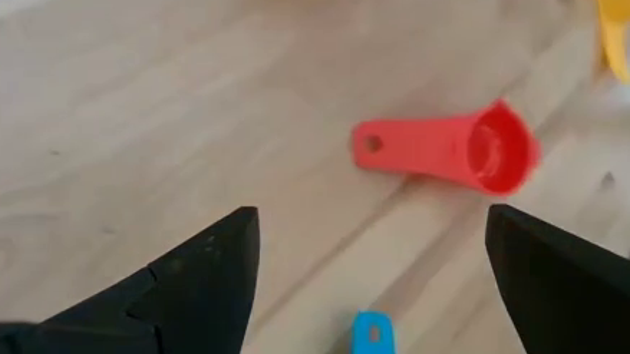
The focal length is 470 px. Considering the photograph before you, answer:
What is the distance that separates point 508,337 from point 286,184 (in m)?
0.23

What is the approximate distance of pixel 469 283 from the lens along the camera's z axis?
34.0 centimetres

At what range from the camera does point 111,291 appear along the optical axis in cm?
6.7

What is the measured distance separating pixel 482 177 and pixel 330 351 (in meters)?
0.16

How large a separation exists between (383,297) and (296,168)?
0.10 m

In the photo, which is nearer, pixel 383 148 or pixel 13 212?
pixel 13 212

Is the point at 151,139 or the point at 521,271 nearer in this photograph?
the point at 521,271

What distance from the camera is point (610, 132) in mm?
437

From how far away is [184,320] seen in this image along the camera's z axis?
0.07 metres

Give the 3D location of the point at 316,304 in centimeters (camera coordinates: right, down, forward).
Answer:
(0.1, 7.3, 27.3)

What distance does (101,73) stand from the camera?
21.1cm

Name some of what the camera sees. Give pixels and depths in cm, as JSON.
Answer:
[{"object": "red cup", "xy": [459, 151], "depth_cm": 29.3}]

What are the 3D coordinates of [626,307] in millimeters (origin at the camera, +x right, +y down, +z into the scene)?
(42, 18, 62)

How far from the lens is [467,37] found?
0.33 m

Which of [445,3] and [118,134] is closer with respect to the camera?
[118,134]

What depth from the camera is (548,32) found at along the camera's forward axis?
1.258ft

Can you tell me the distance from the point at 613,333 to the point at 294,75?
219 mm

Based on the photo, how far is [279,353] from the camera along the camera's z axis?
0.860 feet
